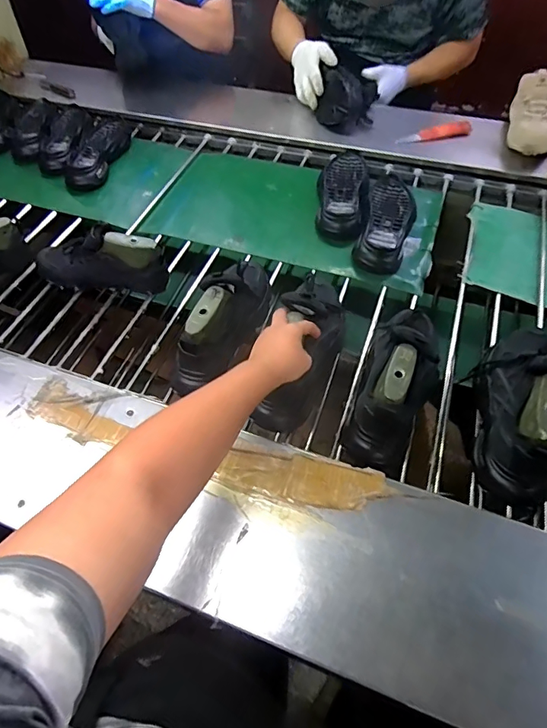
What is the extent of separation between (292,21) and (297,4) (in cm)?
6.7

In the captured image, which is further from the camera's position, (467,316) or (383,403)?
(467,316)

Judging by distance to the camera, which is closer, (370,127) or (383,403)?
(383,403)

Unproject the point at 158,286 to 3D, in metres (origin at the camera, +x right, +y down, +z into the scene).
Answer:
(-0.238, -0.161, 0.916)

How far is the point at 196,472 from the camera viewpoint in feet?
1.49

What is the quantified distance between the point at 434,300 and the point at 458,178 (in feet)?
1.16

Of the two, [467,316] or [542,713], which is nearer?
[542,713]

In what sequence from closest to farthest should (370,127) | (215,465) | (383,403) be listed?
(215,465) → (383,403) → (370,127)

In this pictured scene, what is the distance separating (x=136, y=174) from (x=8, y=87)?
822 mm

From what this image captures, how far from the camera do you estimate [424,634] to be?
54.4 centimetres

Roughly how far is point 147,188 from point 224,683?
1.09 m

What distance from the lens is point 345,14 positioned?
1.42 metres

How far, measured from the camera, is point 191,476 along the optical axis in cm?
44.6

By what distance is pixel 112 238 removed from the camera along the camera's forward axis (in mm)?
836

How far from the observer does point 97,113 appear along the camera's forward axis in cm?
133.9

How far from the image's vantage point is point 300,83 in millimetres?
1303

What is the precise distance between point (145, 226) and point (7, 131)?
63.6 centimetres

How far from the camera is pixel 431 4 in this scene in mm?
1354

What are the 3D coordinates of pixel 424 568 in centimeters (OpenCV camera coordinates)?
(18.1, 24.8, 58.1)

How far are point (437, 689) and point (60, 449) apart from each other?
569 millimetres

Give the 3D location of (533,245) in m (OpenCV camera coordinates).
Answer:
(0.559, -0.258, 1.022)

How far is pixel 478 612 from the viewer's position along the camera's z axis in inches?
21.95

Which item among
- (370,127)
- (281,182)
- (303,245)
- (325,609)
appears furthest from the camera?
(370,127)
